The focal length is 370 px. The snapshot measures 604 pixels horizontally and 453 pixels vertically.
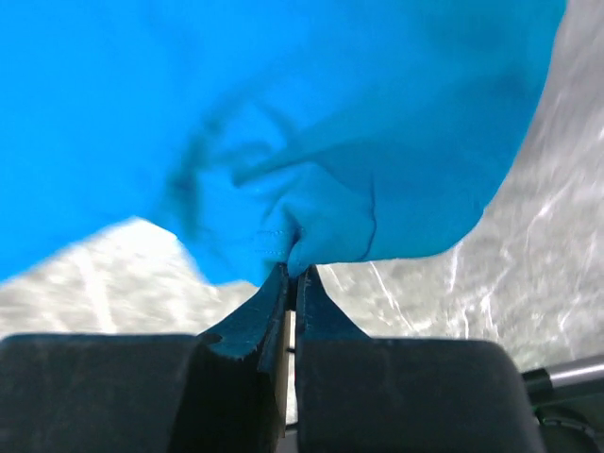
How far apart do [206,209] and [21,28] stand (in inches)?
4.48

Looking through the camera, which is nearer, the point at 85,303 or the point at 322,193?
the point at 322,193

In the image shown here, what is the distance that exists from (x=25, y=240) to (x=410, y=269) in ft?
0.73

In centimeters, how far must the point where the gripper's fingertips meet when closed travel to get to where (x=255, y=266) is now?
6.0

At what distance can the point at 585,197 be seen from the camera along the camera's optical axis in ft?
0.60

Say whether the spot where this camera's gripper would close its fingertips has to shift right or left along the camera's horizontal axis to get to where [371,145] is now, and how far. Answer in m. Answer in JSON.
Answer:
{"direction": "right", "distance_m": 0.035}

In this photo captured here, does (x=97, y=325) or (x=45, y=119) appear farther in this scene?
(x=97, y=325)

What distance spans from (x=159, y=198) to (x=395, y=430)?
0.629ft

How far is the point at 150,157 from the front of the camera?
189 millimetres

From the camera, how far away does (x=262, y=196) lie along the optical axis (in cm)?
18.9

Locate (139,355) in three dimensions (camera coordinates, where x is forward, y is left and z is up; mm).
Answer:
(33, 15, -12)

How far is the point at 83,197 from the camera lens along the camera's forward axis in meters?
0.20

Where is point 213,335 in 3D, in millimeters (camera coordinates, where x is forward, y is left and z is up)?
(76, 20, -23)

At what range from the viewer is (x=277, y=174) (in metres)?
0.18

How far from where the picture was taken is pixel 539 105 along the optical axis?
0.17 m

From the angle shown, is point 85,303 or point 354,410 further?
point 85,303

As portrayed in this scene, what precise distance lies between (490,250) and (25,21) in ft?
0.81

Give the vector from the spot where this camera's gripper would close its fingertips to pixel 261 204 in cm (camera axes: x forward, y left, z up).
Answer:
(4.1, 1.9, 2.9)

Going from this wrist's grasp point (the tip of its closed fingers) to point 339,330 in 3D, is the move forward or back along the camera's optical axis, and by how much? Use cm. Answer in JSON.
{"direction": "back", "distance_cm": 7.0}

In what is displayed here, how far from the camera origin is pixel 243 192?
18.9 centimetres

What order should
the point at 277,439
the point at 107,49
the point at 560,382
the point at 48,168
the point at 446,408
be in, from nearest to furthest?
1. the point at 446,408
2. the point at 277,439
3. the point at 107,49
4. the point at 48,168
5. the point at 560,382

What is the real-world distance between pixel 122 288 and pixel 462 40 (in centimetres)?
22.6

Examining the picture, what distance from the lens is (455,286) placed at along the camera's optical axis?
8.26 inches

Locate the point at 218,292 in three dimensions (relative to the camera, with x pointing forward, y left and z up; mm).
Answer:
(223, 55, -41)

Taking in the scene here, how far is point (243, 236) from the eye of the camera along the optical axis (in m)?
0.20

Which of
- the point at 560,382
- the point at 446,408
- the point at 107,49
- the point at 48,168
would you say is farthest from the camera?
the point at 560,382

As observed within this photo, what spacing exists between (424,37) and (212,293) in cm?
17.5
